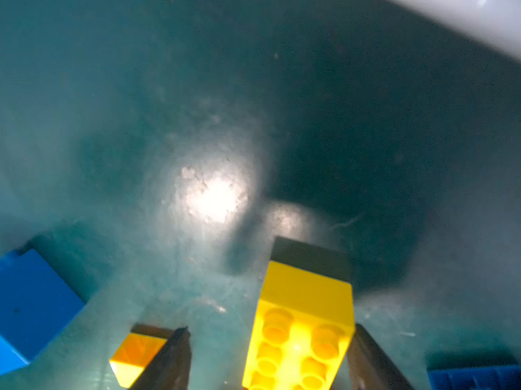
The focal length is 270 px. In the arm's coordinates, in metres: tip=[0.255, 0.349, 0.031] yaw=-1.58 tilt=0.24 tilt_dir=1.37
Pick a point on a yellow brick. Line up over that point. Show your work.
Yellow brick: pixel (301, 340)
Going straight down, the gripper lands at: (261, 351)
Offset right in the image ≈ 0.014 m
Offset up in the image ≈ 0.011 m
Image right, in the arm's axes = (cos(yaw), sin(yaw)) = (cos(-1.58), sin(-1.58)) = (-0.009, -1.000)
Image up, in the arm's axes = (-sin(yaw), cos(yaw)) = (1.000, -0.009)
Move = offset right × image right + offset up × image up = 0.014 × (-0.009, -1.000) + 0.011 × (1.000, -0.009) = (0.011, -0.014) m
Target = tip + move = (0.255, 0.349) + (0.011, -0.014) = (0.266, 0.335) m
Length of the move = √(0.011² + (-0.014)²) = 0.018 m
Already lined up (within 0.02 m)? 0.018 < 0.02, so yes
